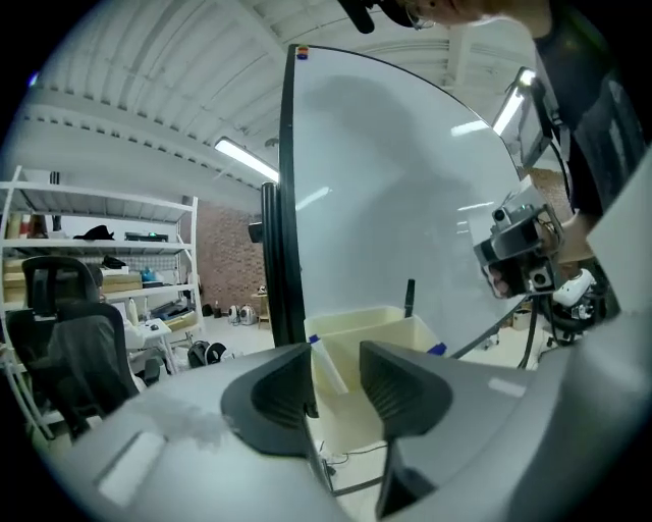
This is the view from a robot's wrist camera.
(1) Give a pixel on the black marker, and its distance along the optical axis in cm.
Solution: [410, 297], 20.5cm
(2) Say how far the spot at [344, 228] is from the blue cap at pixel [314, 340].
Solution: 13.2cm
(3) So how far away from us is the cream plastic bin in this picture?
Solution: 17.5cm
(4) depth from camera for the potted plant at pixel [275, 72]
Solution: This image doesn't seem to have a potted plant in it.
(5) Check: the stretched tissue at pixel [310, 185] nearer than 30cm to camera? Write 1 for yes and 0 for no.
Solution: No stretched tissue in view, so I can't say.
